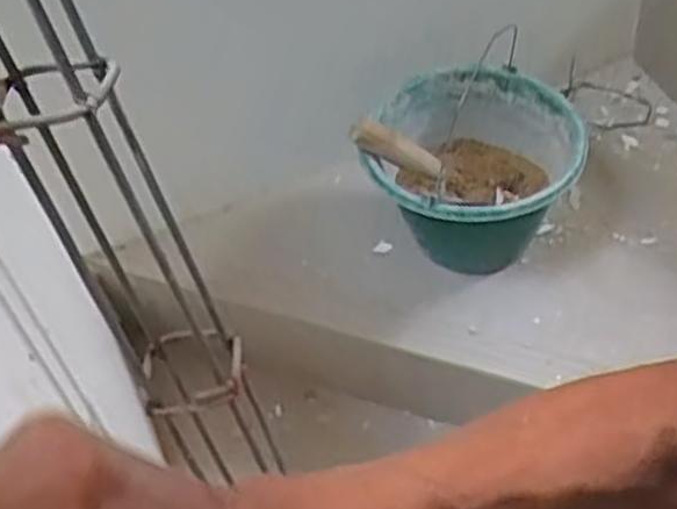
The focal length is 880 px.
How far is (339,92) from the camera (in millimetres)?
1527

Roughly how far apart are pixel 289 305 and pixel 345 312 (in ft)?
0.234

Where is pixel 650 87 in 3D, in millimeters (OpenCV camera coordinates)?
(466, -250, 1280)

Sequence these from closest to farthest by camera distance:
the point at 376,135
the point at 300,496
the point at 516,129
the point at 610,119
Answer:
the point at 300,496
the point at 376,135
the point at 516,129
the point at 610,119

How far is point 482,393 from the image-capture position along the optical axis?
109.9cm

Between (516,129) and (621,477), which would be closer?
(621,477)

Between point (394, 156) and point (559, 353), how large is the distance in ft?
1.041

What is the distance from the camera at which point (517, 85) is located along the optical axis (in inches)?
43.94

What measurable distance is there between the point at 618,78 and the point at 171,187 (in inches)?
27.24

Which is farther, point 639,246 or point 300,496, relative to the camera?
point 639,246

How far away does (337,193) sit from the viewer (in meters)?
1.247

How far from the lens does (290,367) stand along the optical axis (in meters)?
1.218

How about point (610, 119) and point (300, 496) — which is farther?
point (610, 119)

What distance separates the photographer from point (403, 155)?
1062 millimetres

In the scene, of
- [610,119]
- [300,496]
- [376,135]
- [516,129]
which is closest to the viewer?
[300,496]

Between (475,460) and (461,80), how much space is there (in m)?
0.875

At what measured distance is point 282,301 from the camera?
44.58 inches

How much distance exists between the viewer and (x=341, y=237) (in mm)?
1217

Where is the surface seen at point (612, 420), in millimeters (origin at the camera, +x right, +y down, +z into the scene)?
(111, 67, 347)

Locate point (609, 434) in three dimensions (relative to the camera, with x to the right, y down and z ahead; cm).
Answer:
(10.8, 7.2, 34.3)

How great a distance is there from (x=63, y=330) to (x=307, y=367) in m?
0.418

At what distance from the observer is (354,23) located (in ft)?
4.439

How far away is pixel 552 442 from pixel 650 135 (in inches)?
40.50
